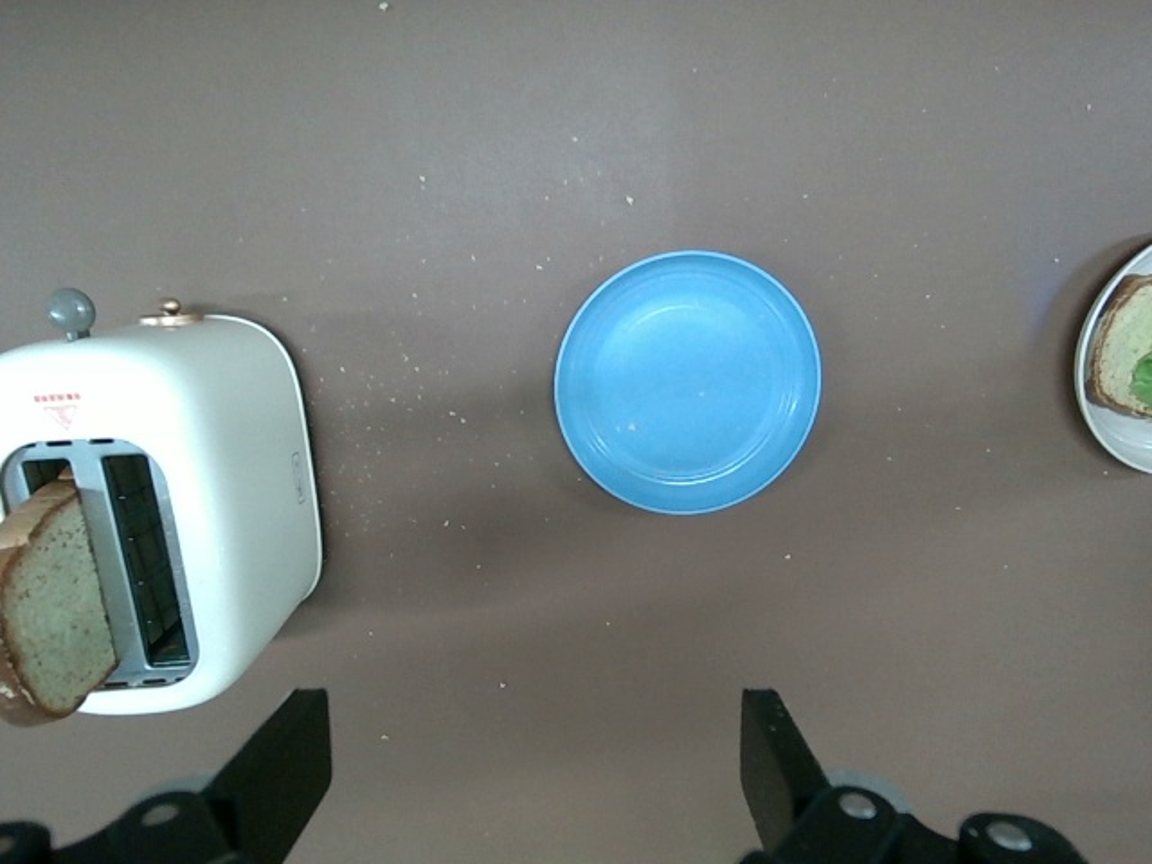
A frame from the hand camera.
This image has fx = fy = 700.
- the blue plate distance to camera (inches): 21
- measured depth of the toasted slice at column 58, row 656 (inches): 14
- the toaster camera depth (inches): 15
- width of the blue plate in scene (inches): 8
